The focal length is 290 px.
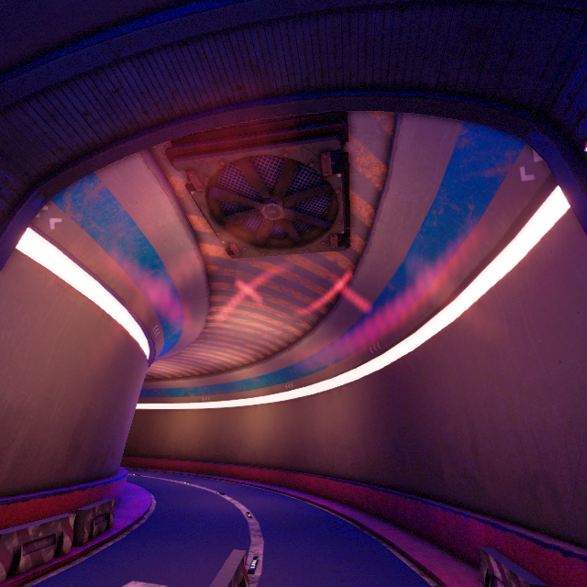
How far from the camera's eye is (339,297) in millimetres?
17969

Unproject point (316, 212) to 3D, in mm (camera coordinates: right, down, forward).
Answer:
(959, -3330, 12039)

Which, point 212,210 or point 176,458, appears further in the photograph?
point 176,458

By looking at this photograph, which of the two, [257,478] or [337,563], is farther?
[257,478]

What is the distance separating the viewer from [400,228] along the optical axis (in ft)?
37.3

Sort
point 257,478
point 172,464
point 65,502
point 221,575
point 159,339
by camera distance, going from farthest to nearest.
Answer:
point 172,464, point 257,478, point 159,339, point 65,502, point 221,575

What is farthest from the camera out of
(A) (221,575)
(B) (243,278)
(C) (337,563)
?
(B) (243,278)

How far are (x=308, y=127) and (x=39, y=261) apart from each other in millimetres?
9626

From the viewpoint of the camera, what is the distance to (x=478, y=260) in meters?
9.48

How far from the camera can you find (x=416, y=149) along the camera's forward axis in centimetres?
859

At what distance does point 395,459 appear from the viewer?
15430 millimetres

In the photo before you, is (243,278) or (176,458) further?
(176,458)

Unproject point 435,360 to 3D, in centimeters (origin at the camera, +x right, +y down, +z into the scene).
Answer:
(620, 295, 1284)

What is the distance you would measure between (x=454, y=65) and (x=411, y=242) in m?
6.16

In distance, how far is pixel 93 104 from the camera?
7828mm

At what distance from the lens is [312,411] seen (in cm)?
2652

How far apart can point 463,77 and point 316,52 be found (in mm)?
3452

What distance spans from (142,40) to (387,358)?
17792 millimetres

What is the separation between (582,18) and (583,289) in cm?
475

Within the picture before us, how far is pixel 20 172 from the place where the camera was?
798 cm

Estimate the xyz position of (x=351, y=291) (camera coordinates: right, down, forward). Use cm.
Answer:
(326, -13, 1645)

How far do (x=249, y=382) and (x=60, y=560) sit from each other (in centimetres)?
2803

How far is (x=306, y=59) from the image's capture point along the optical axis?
24.1 feet
